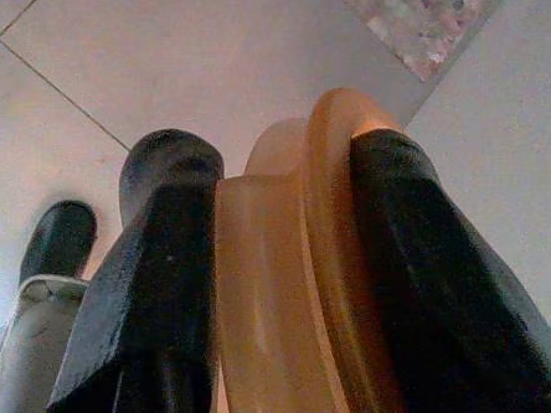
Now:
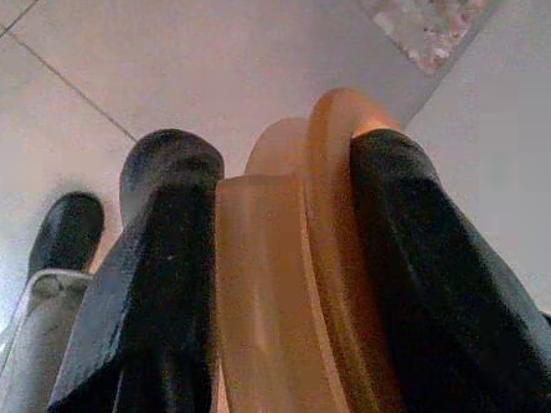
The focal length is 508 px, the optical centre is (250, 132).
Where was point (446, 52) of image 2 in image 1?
[441, 58]
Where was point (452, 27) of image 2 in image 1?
[447, 33]
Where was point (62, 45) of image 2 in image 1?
[53, 52]
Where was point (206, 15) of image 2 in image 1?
[199, 21]
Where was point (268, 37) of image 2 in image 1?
[261, 43]
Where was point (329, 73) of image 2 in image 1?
[323, 79]
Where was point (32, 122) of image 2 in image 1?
[24, 130]
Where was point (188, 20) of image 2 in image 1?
[180, 27]
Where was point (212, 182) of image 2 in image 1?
on the gripper
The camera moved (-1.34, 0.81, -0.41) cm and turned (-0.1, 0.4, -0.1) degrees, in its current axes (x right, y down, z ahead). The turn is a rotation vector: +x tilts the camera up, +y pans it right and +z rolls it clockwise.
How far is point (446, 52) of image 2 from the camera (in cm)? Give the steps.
Same point in image 1: (441, 58)
Lens distortion: small
Corrected for the turn = (441, 58) rotated by (0.1, -0.4, 0.1) degrees = (437, 58)
Shift in x = 437 - 446 = -9 px, too small to triangulate
Depth ≈ 76.9 cm
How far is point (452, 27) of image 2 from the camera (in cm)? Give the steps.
Same point in image 1: (447, 33)
Lens distortion: small
Corrected for the turn = (447, 33) rotated by (0.1, -0.4, 0.1) degrees = (443, 33)
Shift in x = 443 - 452 = -9 px, too small to triangulate
Depth ≈ 76.9 cm
